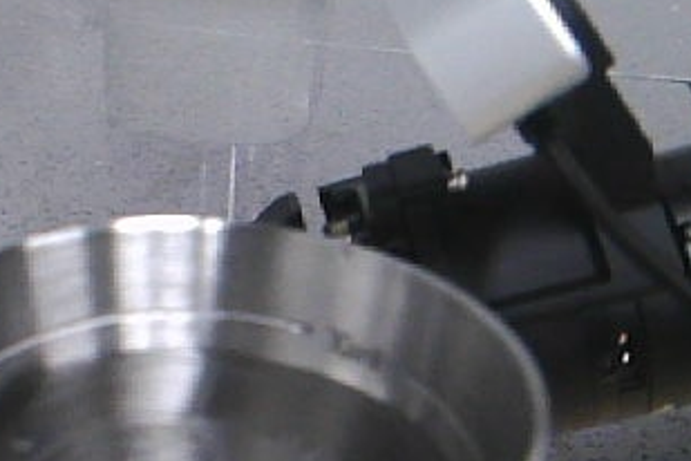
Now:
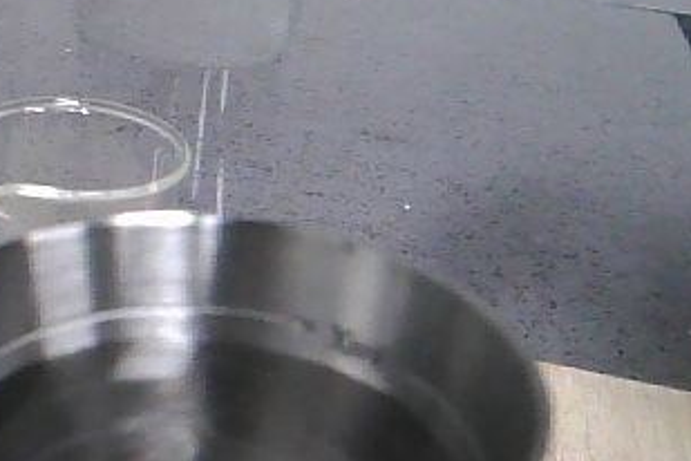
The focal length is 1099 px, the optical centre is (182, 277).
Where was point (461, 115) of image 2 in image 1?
hidden
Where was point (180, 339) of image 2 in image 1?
moved
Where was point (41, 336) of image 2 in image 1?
moved
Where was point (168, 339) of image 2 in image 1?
moved
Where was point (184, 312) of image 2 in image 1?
moved
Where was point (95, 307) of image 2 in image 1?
moved
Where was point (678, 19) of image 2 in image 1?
out of view
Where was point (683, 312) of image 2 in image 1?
out of view
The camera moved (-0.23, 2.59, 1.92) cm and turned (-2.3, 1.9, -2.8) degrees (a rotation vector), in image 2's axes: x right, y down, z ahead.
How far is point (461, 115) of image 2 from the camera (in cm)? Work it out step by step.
In image 1: hidden, so can't triangulate
Depth ≈ 49.6 cm
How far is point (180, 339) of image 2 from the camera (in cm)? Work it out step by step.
In image 1: it moved, so can't triangulate
Depth ≈ 10.3 cm
